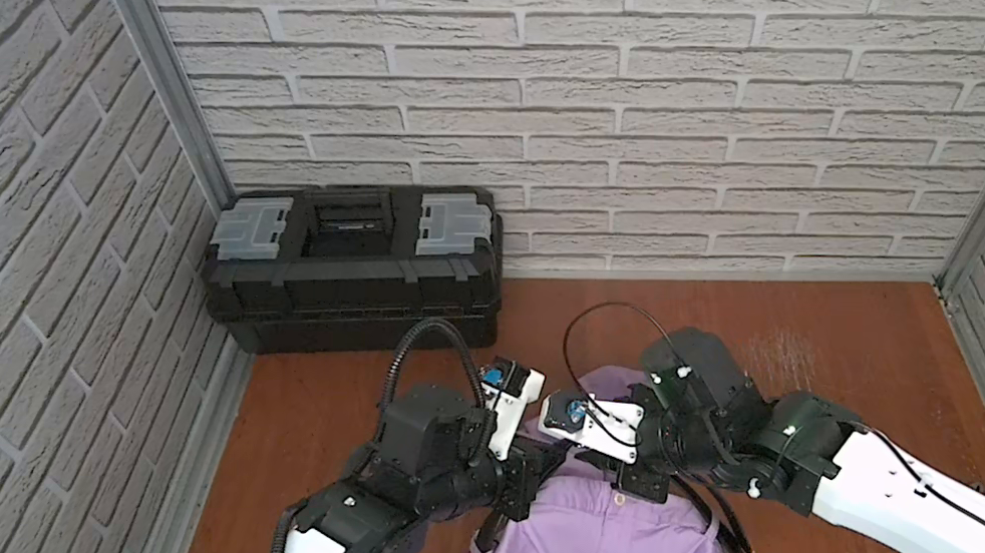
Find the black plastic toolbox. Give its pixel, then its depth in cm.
(288, 269), 99.5 cm
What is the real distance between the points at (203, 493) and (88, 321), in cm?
28.2
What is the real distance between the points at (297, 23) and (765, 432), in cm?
79.8
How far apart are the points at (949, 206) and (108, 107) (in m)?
1.200
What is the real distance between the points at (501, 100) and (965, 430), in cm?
81.5
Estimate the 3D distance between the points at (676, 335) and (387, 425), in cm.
24.8
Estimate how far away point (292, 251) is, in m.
1.014
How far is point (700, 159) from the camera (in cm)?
110.0
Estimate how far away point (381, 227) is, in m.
1.048
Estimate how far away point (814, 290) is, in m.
1.227
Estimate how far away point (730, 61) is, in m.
0.981
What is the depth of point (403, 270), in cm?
99.8
